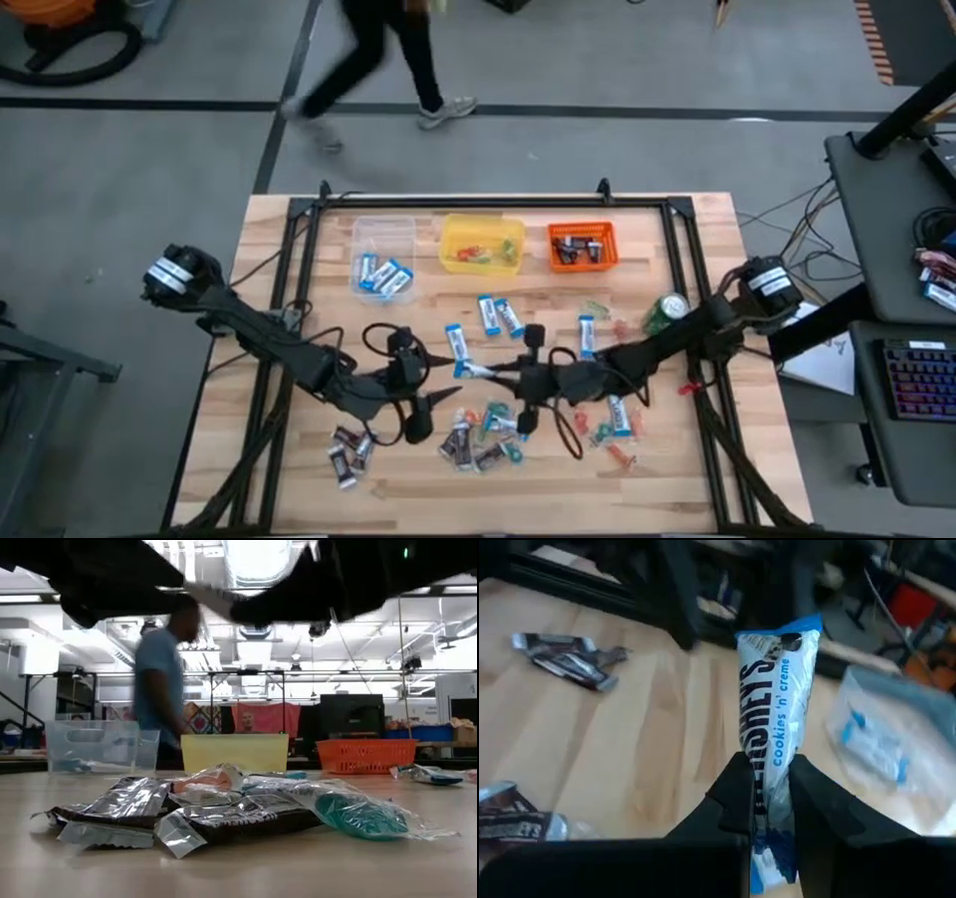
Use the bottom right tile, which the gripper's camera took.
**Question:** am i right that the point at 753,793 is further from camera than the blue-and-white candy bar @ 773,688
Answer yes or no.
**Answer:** No.

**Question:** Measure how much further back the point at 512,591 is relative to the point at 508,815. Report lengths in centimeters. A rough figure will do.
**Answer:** 24 cm.

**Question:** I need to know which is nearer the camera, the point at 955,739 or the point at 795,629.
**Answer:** The point at 795,629.

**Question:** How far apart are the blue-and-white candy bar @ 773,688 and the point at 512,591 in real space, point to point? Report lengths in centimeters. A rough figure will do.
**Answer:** 47 cm.

